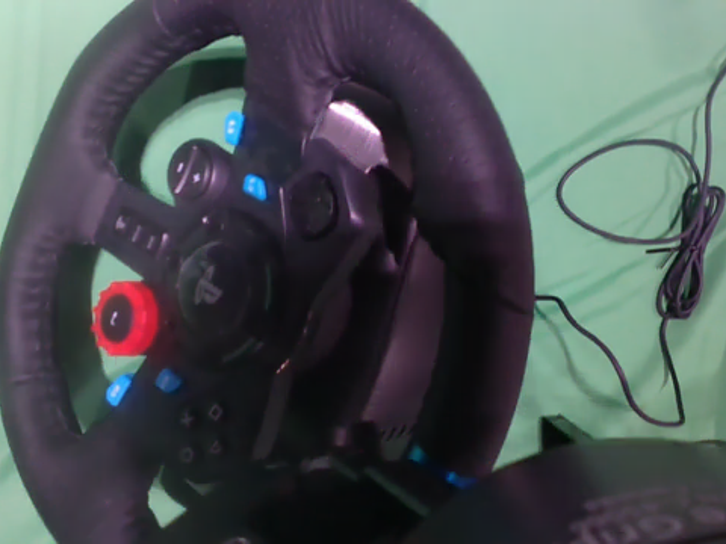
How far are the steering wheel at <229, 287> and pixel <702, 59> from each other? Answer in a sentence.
The distance from the steering wheel at <229, 287> to pixel <702, 59> is 42.4 cm.
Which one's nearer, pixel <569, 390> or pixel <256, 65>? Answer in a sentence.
For pixel <569, 390> versus pixel <256, 65>, closer to the camera is pixel <256, 65>.
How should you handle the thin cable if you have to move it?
Lift it gently, without tugging or snagging it.
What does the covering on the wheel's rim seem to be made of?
It looks like black leather or a similar stitched material.
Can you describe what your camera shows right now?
A black gaming wheel with blue buttons and a red dial fills much of the view, resting on a pale green surface. A dark cable lies partly coiled on the right. Part of a black gripper reaches in along the bottom edge.
